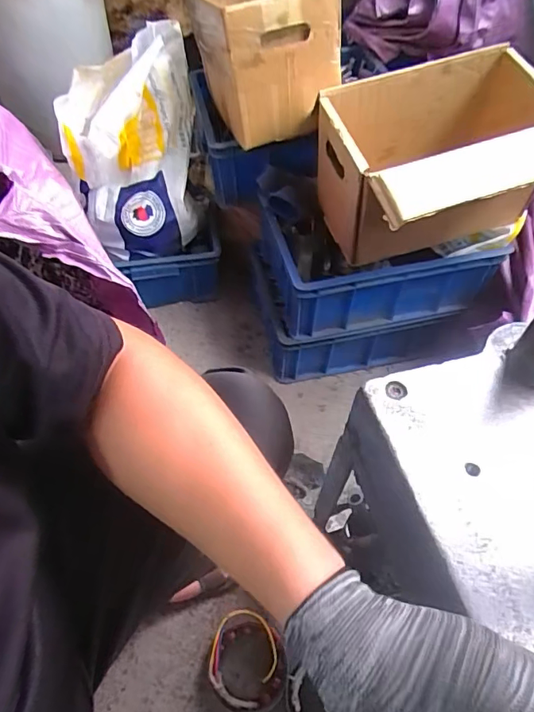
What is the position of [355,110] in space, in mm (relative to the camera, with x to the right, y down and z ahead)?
(147, -410, 820)

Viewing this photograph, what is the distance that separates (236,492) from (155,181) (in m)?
0.80

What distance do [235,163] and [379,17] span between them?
438mm

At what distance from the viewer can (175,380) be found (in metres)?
0.36

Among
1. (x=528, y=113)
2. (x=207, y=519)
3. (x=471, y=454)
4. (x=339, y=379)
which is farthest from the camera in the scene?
(x=339, y=379)

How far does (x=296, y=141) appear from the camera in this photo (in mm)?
861

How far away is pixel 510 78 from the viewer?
75.0 cm

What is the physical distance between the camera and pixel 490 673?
222mm

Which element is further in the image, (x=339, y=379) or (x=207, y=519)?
(x=339, y=379)

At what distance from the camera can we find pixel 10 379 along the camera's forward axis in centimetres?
28.4

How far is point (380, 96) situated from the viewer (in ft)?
2.57

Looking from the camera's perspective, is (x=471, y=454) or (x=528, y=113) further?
(x=528, y=113)

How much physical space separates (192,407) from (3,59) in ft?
4.38

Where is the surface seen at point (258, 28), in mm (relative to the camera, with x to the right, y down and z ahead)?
(-13, -490, 737)

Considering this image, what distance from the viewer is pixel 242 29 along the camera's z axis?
29.09 inches

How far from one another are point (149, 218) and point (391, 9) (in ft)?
2.09

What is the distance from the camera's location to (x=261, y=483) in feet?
1.06

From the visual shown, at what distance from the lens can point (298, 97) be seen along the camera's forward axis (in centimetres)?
82.6

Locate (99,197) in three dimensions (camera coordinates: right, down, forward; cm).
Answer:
(-34.8, -32.7, 99.8)

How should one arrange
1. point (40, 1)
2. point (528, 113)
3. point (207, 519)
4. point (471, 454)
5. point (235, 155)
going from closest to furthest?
1. point (207, 519)
2. point (471, 454)
3. point (528, 113)
4. point (235, 155)
5. point (40, 1)

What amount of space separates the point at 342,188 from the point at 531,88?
31.8 cm

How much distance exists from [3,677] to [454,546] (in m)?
0.34

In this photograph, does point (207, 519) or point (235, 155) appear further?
point (235, 155)
